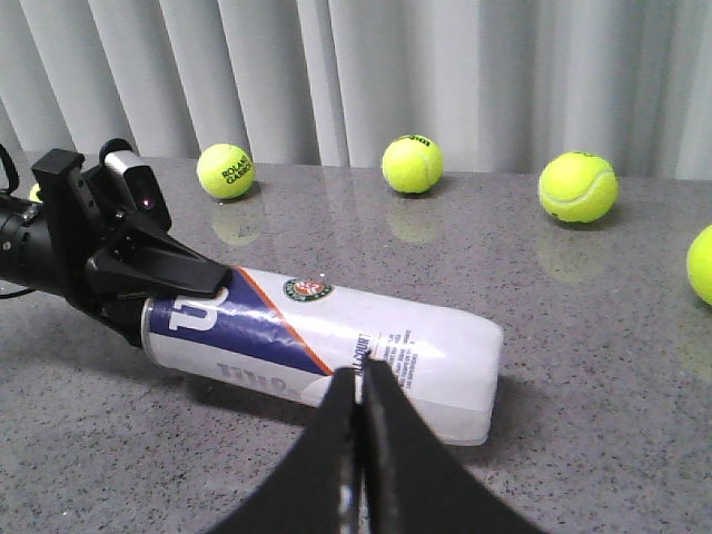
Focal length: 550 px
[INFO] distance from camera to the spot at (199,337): 0.323 metres
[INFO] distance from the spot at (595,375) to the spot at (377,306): 0.152 metres
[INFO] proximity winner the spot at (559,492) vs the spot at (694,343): the spot at (559,492)
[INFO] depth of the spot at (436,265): 0.494 metres
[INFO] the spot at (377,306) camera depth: 0.316 metres
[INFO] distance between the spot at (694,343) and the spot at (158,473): 0.350 metres
